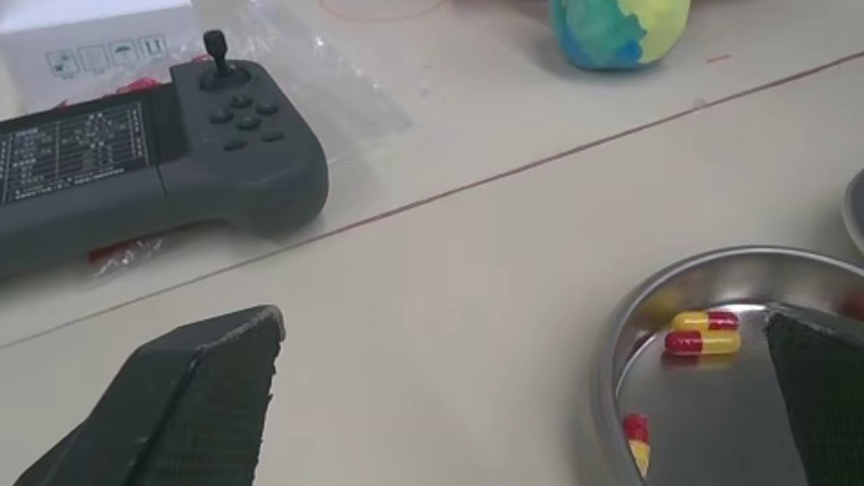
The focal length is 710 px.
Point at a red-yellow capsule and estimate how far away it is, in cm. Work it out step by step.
Position in the image: (696, 343)
Edges: (665, 342), (739, 342)
Size in pixels = 739 - 665 = 74 px
True size ≈ 2.4 cm
Distance from the camera = focal length * true size / size in pixels = 710 * 2.4 / 74 = 23.0 cm
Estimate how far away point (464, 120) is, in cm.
33.2
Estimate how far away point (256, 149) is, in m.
0.249
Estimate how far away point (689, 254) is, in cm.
25.4
